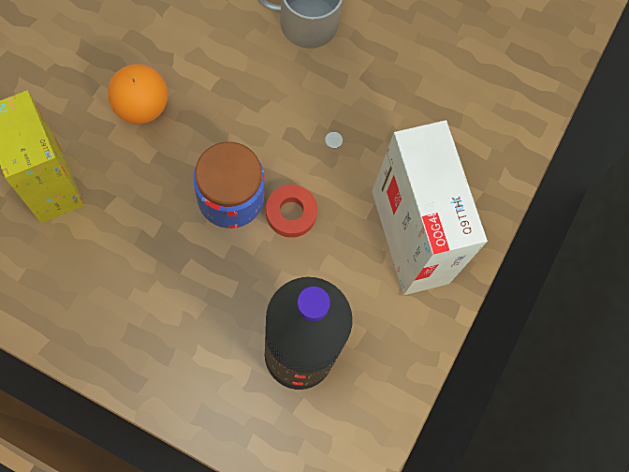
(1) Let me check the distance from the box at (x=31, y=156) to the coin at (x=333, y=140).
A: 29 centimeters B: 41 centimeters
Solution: B
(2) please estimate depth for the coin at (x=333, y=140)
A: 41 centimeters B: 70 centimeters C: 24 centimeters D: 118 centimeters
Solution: D
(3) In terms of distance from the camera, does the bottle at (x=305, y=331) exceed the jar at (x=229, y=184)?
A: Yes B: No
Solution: B
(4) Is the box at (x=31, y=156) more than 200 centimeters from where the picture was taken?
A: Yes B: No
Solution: B
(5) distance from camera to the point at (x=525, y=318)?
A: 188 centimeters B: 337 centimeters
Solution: A
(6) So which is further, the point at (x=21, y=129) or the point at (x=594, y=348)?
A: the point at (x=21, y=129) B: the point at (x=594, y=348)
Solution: B
